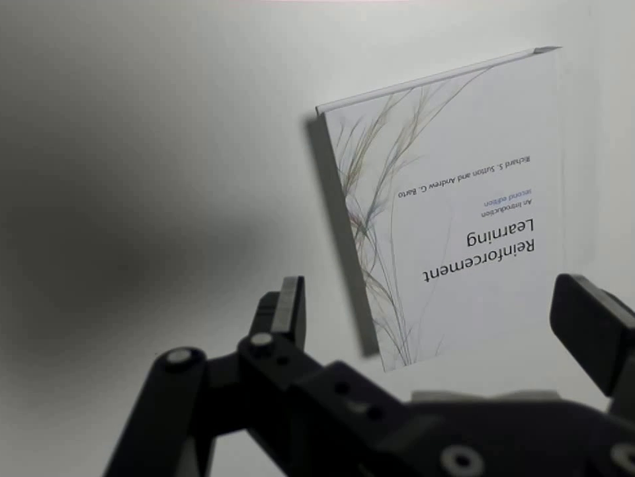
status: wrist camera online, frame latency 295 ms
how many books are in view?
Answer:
There is one book in view.
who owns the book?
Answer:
I can't tell who owns the book from the photo.
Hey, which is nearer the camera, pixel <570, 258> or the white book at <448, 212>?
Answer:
white book at <448, 212>
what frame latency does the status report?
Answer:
The status reports a frame latency of 295 ms.
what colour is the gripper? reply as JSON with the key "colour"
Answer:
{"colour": "black"}
